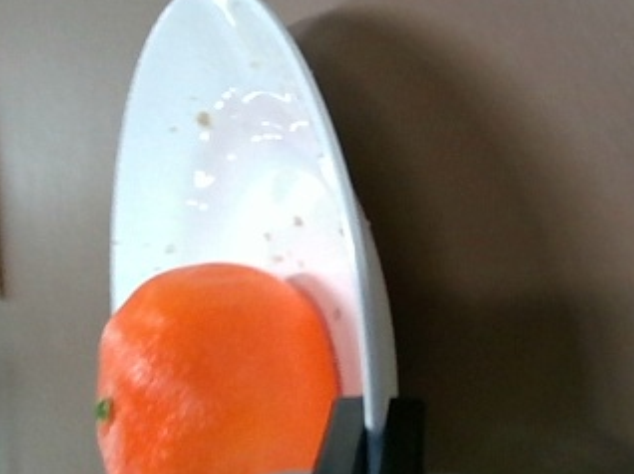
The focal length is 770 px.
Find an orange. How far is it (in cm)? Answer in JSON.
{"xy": [218, 383], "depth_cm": 18.4}
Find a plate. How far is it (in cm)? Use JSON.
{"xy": [232, 174], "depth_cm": 25.5}
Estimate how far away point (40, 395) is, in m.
0.560
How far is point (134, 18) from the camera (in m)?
0.368
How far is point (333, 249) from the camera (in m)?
0.208
